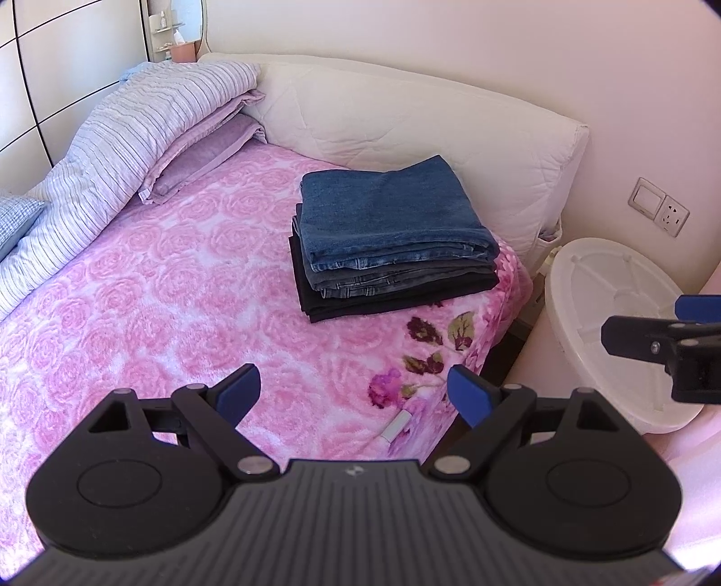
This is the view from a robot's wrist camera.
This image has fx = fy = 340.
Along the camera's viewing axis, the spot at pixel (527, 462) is 5.7 centimeters out.
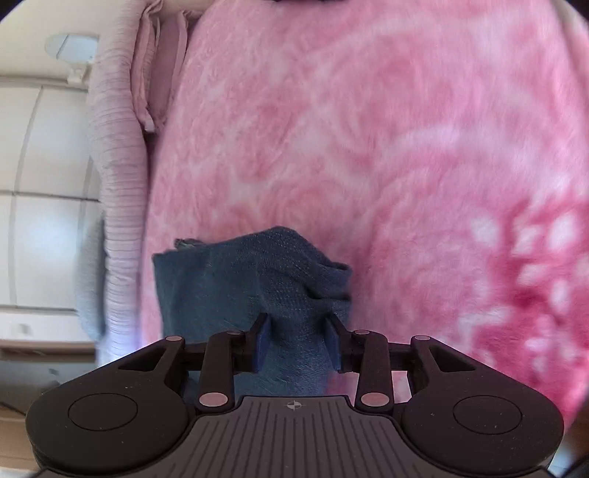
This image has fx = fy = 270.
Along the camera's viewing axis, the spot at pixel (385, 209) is 13.2 centimeters out.
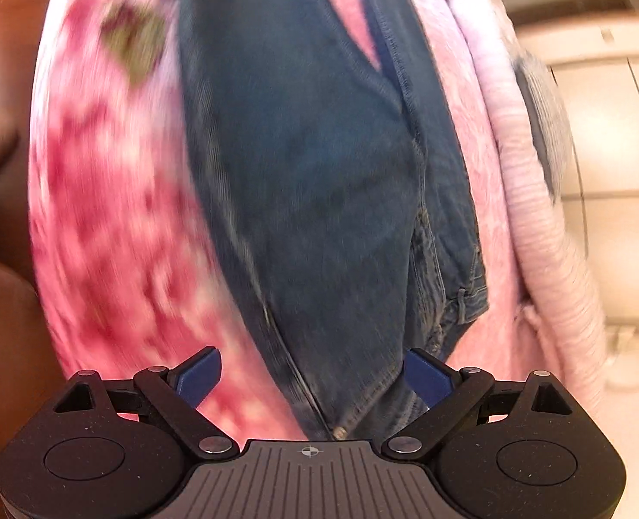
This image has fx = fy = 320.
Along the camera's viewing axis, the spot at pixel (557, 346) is 64.5 centimeters out.
